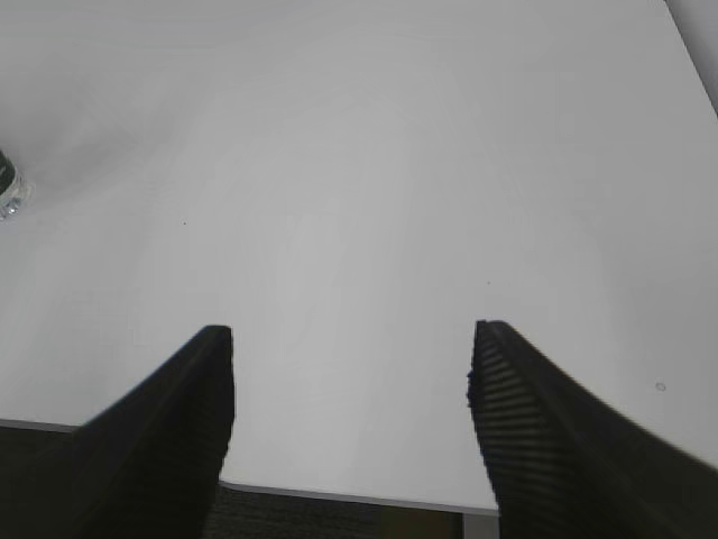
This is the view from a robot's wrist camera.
**Question:** Would lining up on the bottle near [10, 185] mean heading right?
A: No
B: Yes
**Answer:** A

**Question:** Would the bottle near [10, 185] remain out ahead of the end effector after it moves 53 centimeters forward?
A: No
B: Yes
**Answer:** A

